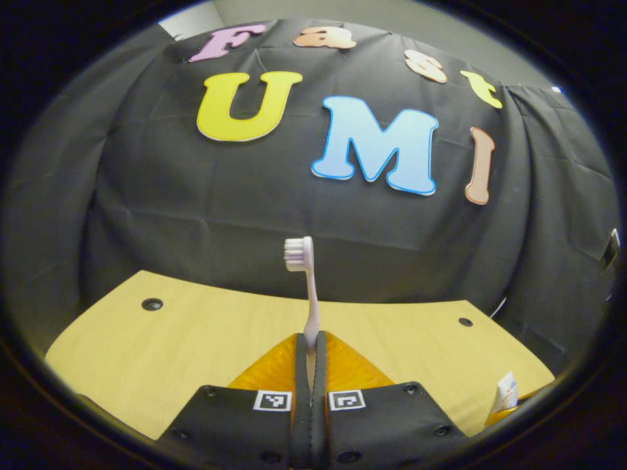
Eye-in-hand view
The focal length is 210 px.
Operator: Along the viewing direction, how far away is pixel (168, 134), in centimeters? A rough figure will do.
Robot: 52 cm
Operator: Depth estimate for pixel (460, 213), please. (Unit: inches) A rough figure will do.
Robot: 24 in
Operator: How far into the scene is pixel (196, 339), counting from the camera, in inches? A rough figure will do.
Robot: 13 in
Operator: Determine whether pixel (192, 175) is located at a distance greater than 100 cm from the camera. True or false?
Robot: false
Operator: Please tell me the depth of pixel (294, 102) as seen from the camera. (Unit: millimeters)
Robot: 549 mm
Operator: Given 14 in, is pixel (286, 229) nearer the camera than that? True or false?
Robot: false
